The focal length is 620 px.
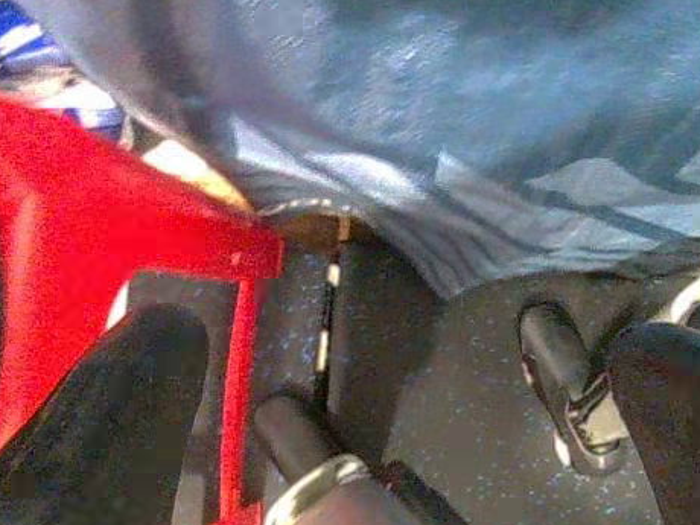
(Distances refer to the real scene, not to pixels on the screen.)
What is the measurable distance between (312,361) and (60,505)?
1.992ft

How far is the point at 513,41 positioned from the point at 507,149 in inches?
3.23

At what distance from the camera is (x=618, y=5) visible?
201mm

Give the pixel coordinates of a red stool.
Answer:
(93, 241)

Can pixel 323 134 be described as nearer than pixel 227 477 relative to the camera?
Yes

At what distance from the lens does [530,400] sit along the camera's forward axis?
2.121 feet

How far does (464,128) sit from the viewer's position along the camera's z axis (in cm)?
27.9

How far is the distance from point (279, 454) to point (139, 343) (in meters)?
0.564

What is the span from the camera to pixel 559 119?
0.266 metres

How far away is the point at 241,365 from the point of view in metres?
0.604

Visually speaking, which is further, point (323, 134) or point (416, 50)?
point (323, 134)

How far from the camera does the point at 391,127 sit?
28.5 centimetres

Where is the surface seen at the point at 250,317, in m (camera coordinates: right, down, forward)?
(-0.096, 0.053, 0.598)

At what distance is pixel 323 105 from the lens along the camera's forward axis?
0.277 meters

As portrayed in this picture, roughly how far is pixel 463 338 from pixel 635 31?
1.552 feet

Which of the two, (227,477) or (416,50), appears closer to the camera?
(416,50)

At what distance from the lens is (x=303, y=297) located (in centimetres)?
66.7

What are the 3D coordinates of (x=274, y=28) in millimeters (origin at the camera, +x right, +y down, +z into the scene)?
(-28, -87, 231)
